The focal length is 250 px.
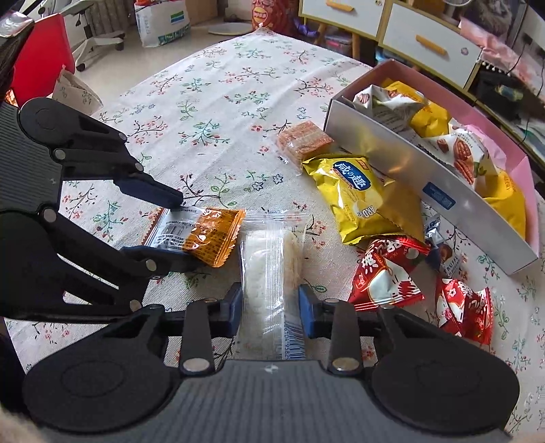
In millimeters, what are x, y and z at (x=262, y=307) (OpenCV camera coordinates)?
(-4, 39, 128)

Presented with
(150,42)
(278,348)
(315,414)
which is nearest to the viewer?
(315,414)

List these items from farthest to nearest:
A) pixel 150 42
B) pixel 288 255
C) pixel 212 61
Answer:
pixel 150 42 → pixel 212 61 → pixel 288 255

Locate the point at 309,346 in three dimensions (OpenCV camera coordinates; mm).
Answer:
(25, 73, 148)

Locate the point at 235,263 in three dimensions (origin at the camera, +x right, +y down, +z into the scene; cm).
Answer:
(-2.4, 2.2, 17.6)

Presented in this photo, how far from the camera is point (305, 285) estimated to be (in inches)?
5.19

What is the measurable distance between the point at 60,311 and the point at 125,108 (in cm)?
29.9

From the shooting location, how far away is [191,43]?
1075mm

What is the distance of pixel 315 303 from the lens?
10.4 centimetres

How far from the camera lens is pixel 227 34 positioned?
43.80 inches

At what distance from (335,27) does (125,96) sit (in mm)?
1026

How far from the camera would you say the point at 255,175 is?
214mm

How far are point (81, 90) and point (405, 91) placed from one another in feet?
1.677

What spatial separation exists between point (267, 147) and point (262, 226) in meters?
0.099

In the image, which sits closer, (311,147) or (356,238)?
(356,238)

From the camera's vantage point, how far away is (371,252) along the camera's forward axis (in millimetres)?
145

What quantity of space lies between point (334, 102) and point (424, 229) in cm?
13.1

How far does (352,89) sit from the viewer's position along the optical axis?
0.215 meters

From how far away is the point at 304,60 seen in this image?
0.329 meters

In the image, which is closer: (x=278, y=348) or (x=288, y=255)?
(x=278, y=348)

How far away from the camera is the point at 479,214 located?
16.3 cm

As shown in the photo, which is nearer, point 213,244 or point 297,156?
point 213,244

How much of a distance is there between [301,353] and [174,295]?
0.311 feet
